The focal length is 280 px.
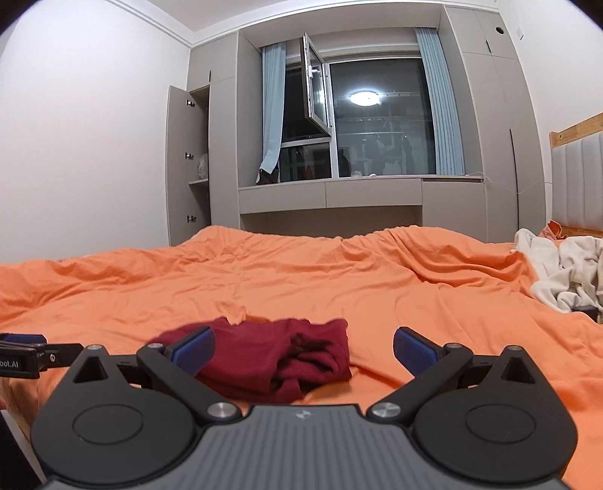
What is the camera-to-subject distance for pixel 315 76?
2080 millimetres

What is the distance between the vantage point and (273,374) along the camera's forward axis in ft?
0.91

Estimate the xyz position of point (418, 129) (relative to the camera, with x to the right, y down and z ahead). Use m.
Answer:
(1.154, -1.338, 2.447)

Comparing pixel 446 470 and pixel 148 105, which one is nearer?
pixel 446 470

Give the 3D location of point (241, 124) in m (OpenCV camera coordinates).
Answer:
(-0.537, -1.152, 2.108)

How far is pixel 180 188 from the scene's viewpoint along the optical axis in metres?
2.19

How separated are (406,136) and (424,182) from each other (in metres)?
1.08

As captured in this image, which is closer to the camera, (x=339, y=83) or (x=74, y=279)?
(x=74, y=279)

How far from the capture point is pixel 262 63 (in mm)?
2318

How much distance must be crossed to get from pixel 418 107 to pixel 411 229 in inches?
85.09

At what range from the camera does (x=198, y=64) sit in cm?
203.9

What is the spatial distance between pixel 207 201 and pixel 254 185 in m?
0.55

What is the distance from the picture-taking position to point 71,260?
688 mm

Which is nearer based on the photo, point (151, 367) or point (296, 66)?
point (151, 367)

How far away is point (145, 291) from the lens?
2.594 ft

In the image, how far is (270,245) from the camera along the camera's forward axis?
4.399ft

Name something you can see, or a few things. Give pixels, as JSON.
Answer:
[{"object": "padded headboard", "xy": [577, 185]}]

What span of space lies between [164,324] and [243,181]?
1799 millimetres
